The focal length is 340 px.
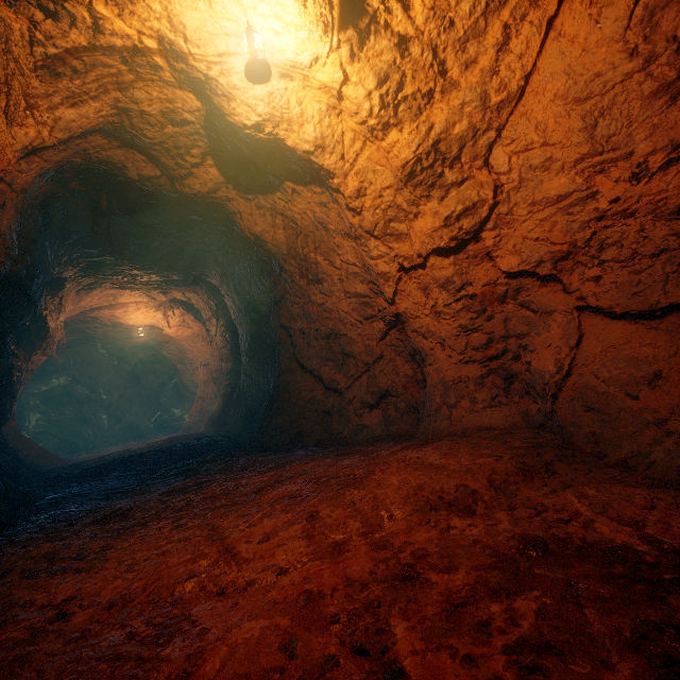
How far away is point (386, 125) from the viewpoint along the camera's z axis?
144 inches

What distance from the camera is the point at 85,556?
261cm

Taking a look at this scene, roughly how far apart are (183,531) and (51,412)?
15.7m

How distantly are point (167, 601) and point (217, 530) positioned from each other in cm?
82

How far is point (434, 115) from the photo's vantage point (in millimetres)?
3627

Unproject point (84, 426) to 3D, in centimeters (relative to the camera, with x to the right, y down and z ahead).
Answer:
(-1102, 373, 1466)

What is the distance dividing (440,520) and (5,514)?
457 centimetres

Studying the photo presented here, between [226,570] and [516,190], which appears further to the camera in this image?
[516,190]

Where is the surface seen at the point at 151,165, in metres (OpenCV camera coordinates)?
(-2.92, -2.70, 5.26)

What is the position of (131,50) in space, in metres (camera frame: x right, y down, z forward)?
(-2.10, -2.91, 3.41)

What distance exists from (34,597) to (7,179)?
15.3 feet

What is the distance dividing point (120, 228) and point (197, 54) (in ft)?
16.4

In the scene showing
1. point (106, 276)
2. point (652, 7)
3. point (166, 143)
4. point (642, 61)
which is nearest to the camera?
point (652, 7)

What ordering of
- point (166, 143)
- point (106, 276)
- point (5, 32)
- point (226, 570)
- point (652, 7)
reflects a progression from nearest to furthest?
point (226, 570) < point (652, 7) < point (5, 32) < point (166, 143) < point (106, 276)

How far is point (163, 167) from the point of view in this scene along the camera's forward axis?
209 inches

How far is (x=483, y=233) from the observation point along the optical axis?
152 inches

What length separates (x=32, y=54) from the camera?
3.17 m

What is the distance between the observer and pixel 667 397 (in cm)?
240

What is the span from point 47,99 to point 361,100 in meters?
3.32

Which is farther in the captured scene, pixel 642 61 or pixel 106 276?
pixel 106 276

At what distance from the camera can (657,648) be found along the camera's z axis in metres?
1.09

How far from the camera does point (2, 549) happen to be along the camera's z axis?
2838 mm

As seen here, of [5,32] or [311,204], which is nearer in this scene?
[5,32]
